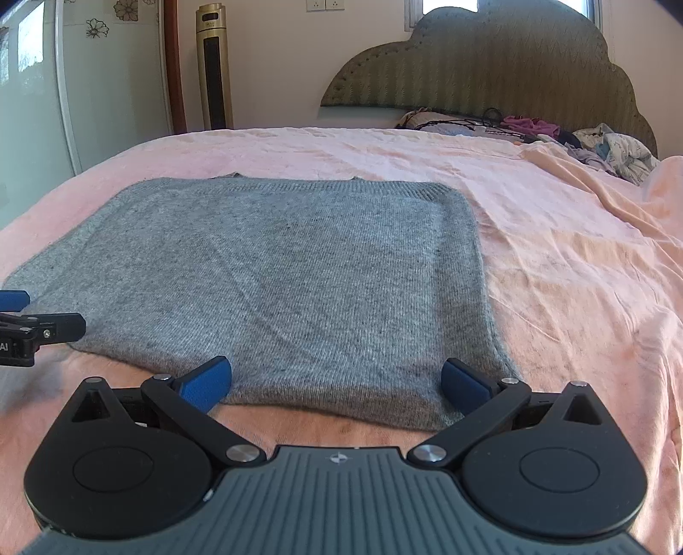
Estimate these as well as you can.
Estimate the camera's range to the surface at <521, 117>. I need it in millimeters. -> 1159 mm
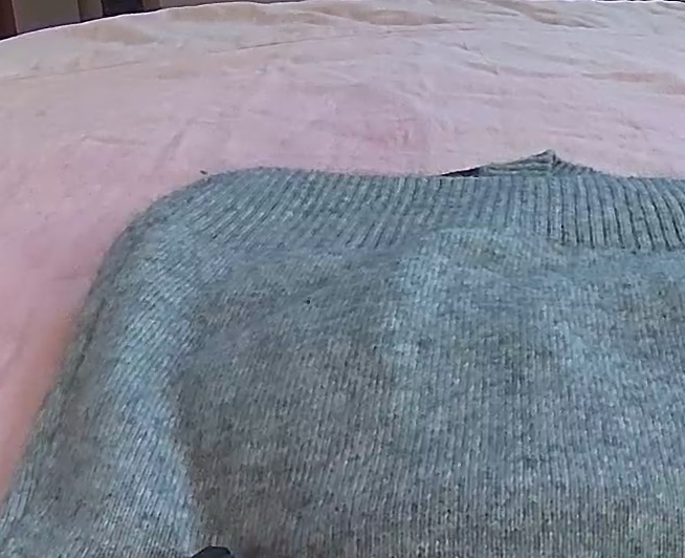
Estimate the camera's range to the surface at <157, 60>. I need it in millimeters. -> 507 mm
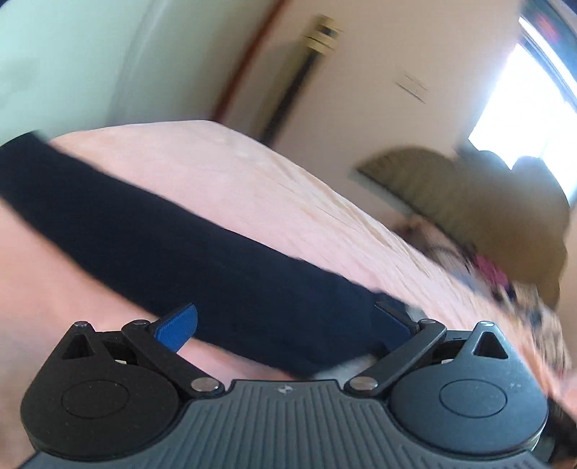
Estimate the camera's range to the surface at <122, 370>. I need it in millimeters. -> 57 mm
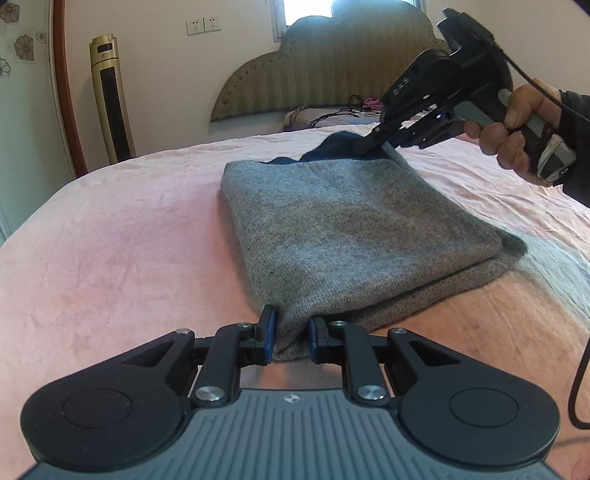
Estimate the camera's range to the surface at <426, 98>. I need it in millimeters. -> 190 mm
